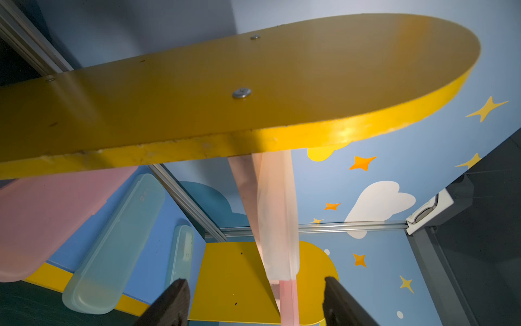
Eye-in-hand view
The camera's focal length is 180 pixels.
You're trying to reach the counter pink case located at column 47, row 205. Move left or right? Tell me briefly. Left, no doubt.
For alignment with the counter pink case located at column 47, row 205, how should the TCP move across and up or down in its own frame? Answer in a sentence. Go 23.1 cm left and 2.8 cm down.
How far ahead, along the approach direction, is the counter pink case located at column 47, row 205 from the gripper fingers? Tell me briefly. Around 10.4 cm forward.
